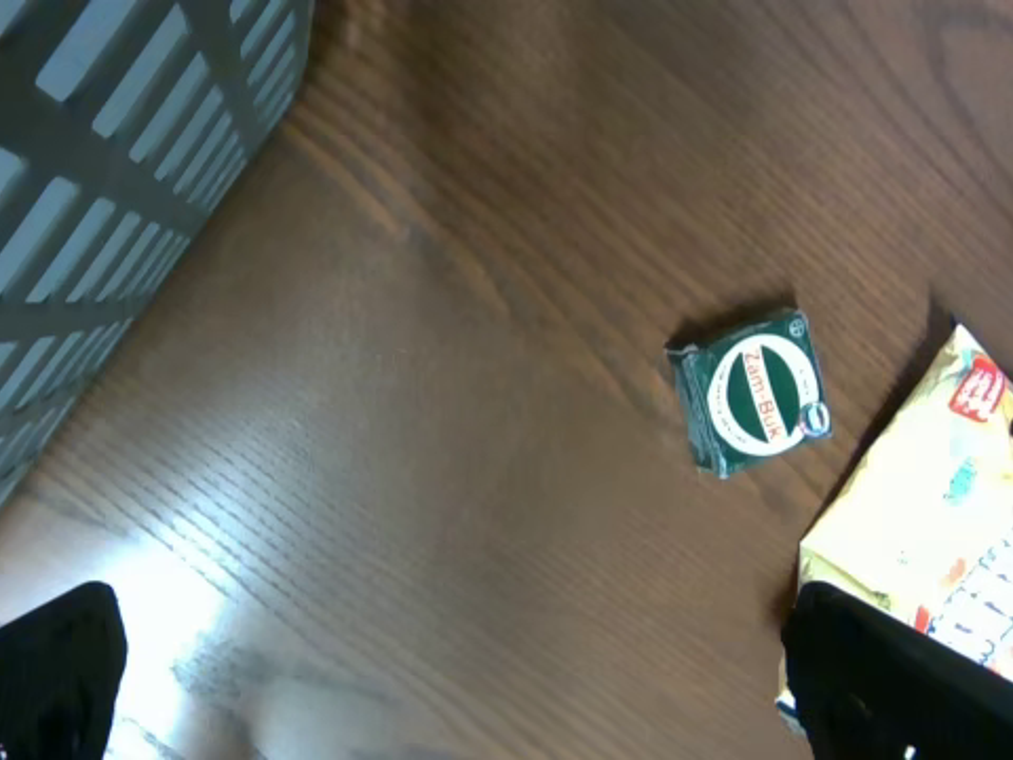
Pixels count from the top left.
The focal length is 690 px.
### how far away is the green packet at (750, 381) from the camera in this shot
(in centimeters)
Approximately 31.5 cm.

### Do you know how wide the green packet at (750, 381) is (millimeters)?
Probably around 64 mm.

